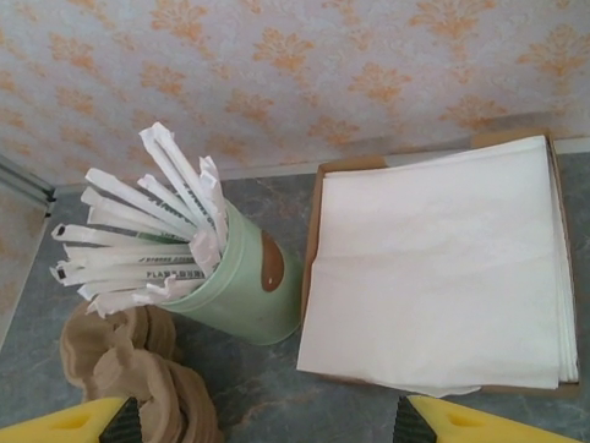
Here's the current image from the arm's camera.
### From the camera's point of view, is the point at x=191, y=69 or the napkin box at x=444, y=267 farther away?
the point at x=191, y=69

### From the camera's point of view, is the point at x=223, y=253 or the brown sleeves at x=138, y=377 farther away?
the brown sleeves at x=138, y=377

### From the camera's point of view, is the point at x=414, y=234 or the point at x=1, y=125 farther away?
the point at x=1, y=125

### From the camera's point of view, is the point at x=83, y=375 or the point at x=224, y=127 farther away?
the point at x=224, y=127

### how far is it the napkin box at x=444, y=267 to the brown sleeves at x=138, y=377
0.294 meters

